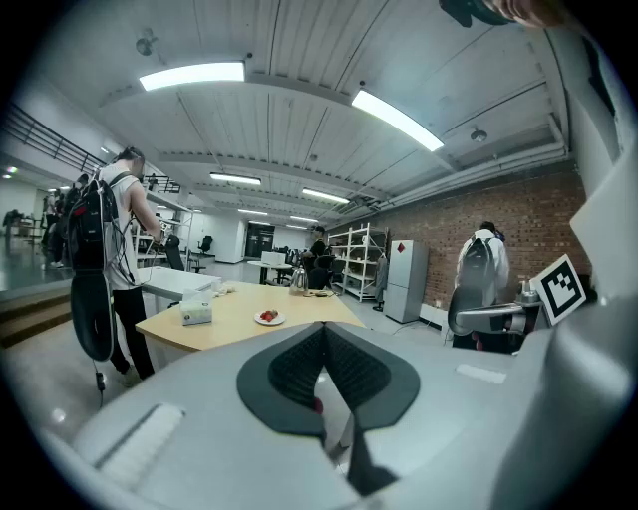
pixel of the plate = (268,319)
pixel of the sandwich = no sandwich in this image
